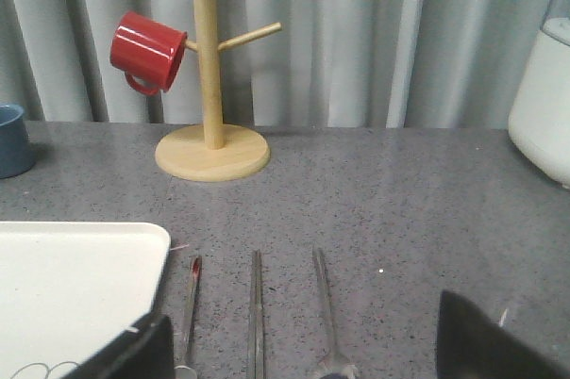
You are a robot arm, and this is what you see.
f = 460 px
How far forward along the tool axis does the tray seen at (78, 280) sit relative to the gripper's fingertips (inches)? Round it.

11 inches

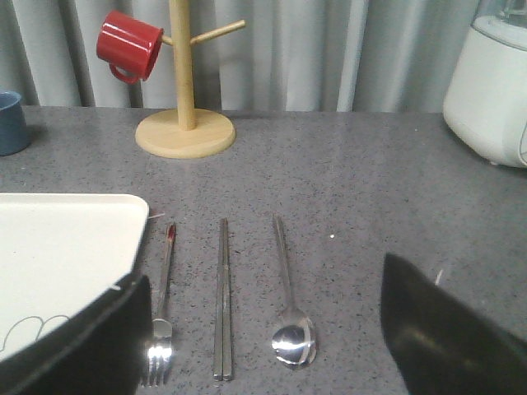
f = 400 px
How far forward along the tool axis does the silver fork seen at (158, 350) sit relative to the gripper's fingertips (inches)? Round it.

6 inches

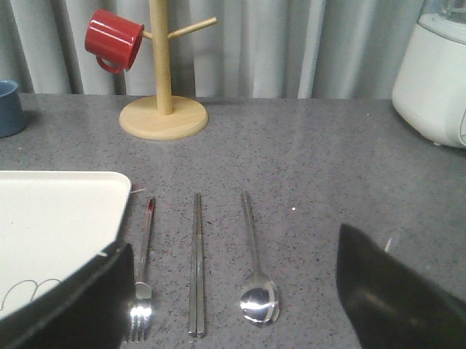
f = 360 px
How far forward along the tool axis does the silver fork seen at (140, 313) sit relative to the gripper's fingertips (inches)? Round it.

6 inches

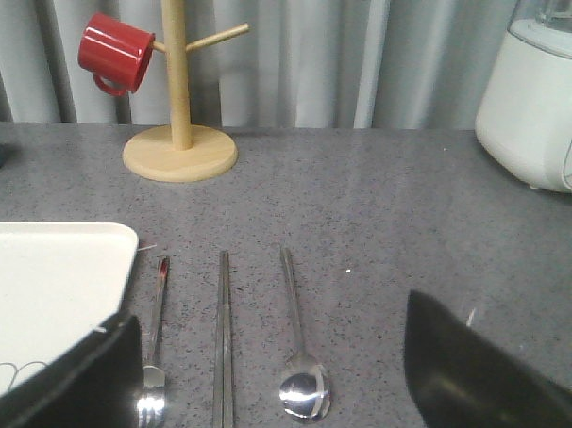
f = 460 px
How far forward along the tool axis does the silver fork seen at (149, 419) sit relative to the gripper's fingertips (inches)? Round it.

6 inches

